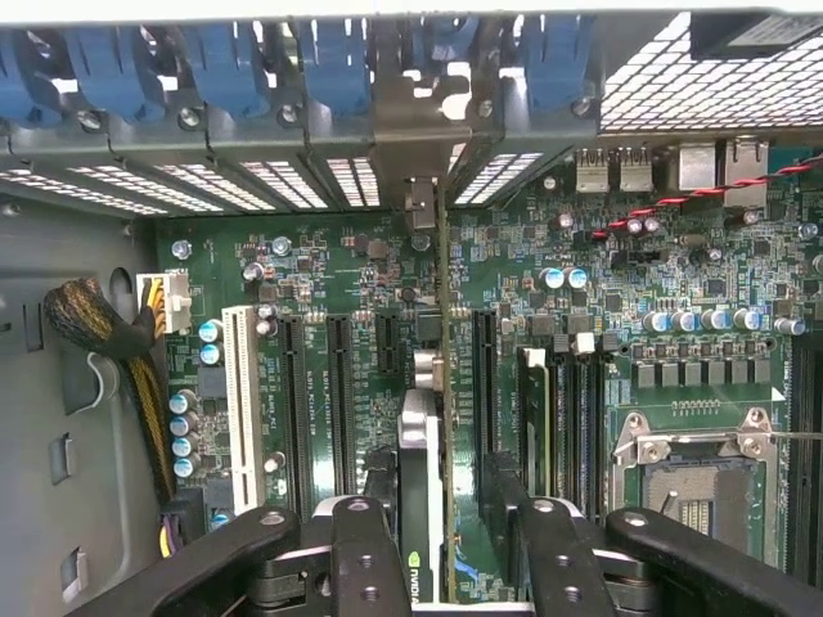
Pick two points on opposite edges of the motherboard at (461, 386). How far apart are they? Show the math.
Actual size ≈ 27.0 cm
Endpoints: (170, 406), (791, 364)
Size in the image = √((791 − 170)² + (406 − 364)²) = 622 px
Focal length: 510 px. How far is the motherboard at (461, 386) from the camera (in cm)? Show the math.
Depth = focal length × actual size / size in the image = 510 × 27.0 / 622 = 22.1 cm
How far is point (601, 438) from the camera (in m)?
0.220
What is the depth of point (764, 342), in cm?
22.2
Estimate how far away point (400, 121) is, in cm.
10.4
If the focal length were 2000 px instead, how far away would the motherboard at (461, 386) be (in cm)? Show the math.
Depth = focal length × actual size / size in the image = 2000 × 27.0 / 622 = 86.8 cm
